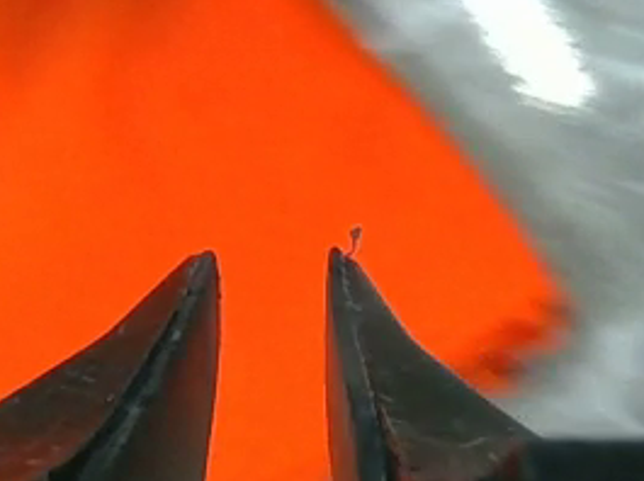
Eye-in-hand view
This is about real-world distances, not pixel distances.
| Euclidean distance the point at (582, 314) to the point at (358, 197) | 7 cm. |
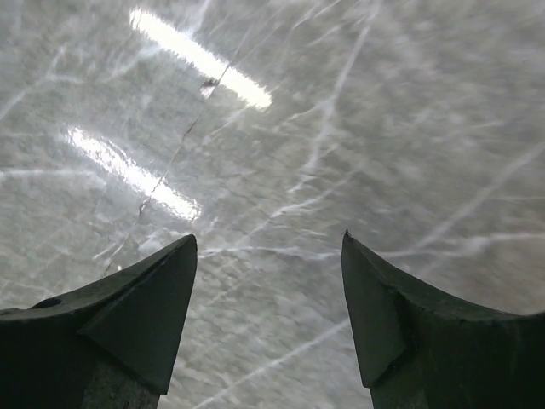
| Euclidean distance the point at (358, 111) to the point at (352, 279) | 15 cm. |
